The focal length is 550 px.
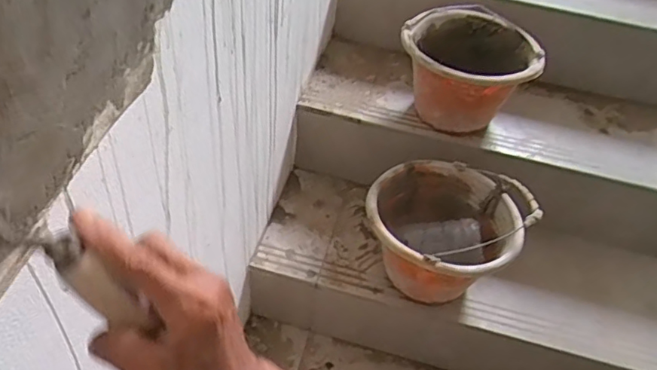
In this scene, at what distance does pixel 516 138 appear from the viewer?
1.049 metres

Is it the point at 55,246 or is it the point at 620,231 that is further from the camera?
the point at 620,231

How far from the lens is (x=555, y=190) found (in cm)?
104.9

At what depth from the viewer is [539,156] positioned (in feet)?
3.272

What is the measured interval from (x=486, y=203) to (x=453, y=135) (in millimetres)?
145

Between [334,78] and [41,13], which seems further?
[334,78]

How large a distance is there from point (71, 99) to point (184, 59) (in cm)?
17.7

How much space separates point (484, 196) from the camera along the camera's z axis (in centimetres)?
97.4

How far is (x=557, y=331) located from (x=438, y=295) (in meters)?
0.211

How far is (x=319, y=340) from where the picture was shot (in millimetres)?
1105

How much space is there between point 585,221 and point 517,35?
1.252 ft

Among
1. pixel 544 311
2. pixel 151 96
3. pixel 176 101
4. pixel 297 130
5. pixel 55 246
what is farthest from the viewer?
pixel 297 130

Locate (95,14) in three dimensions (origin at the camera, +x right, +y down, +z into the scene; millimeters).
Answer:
(-165, -121, 389)

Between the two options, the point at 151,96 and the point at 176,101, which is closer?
the point at 151,96

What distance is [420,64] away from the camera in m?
0.943

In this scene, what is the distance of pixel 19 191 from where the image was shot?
35.7 centimetres

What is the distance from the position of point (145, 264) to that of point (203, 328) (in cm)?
5.0

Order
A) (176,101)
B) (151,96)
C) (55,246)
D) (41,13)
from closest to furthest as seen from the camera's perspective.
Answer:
(55,246), (41,13), (151,96), (176,101)

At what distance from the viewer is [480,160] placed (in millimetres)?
1048

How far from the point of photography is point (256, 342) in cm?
109.4

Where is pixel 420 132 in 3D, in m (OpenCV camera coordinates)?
(0.176, -0.100, 1.050)

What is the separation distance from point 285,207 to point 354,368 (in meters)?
0.338

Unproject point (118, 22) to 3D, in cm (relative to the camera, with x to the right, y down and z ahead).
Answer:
(-16.1, -12.4, 42.1)
